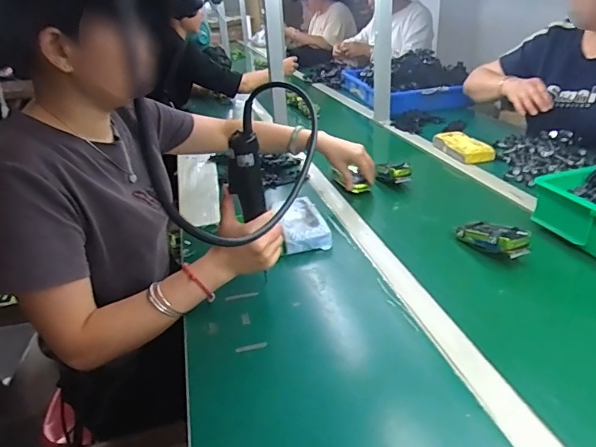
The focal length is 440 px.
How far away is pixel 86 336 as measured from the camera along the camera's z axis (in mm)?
574

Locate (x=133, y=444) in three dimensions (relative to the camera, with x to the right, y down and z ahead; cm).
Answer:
(-25.1, 33.7, 67.9)

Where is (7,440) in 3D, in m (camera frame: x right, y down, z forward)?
(-0.932, 0.695, 1.428)

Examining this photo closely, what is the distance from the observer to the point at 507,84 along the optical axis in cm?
115.8

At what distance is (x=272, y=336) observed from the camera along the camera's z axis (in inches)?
22.96

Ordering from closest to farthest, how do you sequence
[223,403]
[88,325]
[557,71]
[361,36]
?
[223,403]
[88,325]
[557,71]
[361,36]

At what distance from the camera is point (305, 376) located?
0.53 meters

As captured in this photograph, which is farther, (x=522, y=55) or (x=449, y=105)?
(x=449, y=105)

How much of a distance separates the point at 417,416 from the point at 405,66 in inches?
50.48

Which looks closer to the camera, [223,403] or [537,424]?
[537,424]

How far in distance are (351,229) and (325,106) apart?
1396 millimetres

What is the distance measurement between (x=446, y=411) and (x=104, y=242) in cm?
48.4

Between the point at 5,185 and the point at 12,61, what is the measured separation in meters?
0.20

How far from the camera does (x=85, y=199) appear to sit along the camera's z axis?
59.4 cm

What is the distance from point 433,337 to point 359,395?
12.6 centimetres

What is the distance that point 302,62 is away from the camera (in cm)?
255.7

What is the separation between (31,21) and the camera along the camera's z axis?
2.117 ft

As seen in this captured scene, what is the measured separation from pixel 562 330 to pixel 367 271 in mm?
274

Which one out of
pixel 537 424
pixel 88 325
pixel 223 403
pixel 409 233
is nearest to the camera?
pixel 537 424

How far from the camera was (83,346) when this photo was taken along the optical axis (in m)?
0.57

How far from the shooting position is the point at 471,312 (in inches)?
24.75

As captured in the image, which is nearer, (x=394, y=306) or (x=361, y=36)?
(x=394, y=306)

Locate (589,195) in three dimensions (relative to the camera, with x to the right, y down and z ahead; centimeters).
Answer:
(46.7, -4.5, 71.2)
